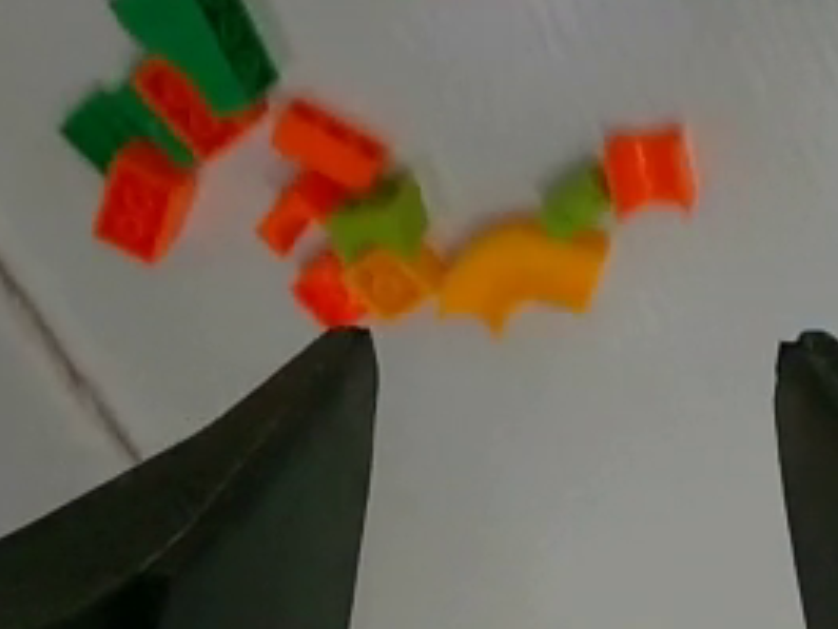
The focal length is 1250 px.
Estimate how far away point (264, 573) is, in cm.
9.7
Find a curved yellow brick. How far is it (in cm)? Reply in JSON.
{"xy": [513, 263], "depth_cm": 27.1}
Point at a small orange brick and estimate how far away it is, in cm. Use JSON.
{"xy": [314, 137], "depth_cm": 26.6}
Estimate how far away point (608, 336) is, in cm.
28.3
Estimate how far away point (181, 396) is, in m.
0.321
